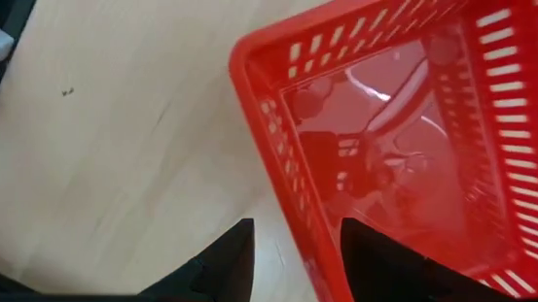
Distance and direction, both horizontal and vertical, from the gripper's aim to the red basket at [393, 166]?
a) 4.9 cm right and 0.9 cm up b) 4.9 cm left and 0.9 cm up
a)
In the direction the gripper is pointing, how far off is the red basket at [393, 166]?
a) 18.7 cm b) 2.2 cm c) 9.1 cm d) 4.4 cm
d)
